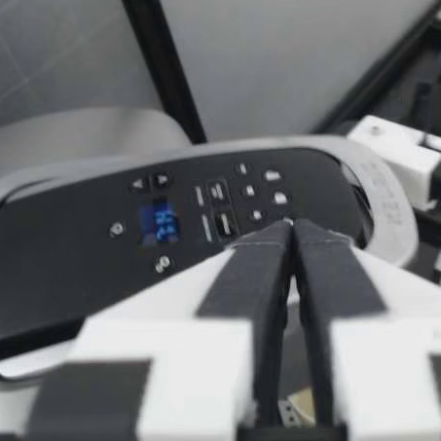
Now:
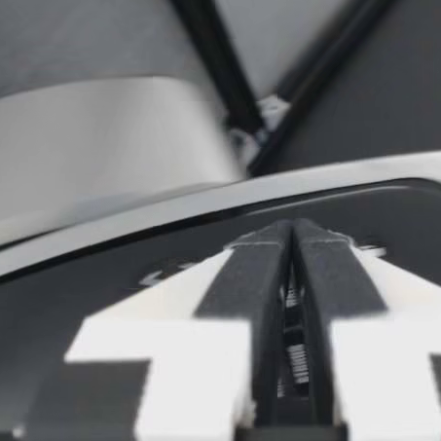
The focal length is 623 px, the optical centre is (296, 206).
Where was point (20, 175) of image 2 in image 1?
[62, 148]
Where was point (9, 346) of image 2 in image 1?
[44, 222]
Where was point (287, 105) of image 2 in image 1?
hidden
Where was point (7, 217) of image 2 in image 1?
[51, 166]
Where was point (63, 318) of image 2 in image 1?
[81, 206]
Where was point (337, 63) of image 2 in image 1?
hidden
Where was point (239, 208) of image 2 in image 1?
[197, 156]
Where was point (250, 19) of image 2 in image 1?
[226, 136]
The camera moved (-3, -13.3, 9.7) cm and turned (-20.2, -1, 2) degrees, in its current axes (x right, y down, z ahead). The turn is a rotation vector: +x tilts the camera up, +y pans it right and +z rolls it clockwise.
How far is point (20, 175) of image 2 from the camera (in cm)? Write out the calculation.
Same point in image 1: (62, 148)
Lens distortion: small
Without the rotation = (62, 148) rotated by (20.2, 1, -2) degrees = (46, -81)
Shift in y = -81 - 175 = -256 px
Pixels from centre = -81 - 206 = -287 px
Depth = (focal length · move down - pixels from centre · move ahead) / shift = (623 · (-13.3) - (-287) · 9.7) / (-256) = (-8285.9 - (-2783.9)) / (-256) = -5502 / (-256) = 21.5 cm
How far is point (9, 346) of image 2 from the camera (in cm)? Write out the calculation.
Same point in image 1: (44, 222)
Lens distortion: small
Without the rotation = (44, 222) rotated by (20.2, 1, -2) degrees = (41, 5)
Shift in y = 5 - 346 = -341 px
Pixels from centre = 5 - 206 = -201 px
Depth = (focal length · move down - pixels from centre · move ahead) / shift = (623 · (-13.3) - (-201) · 9.7) / (-341) = (-8285.9 - (-1949.7)) / (-341) = -6336.2 / (-341) = 18.6 cm
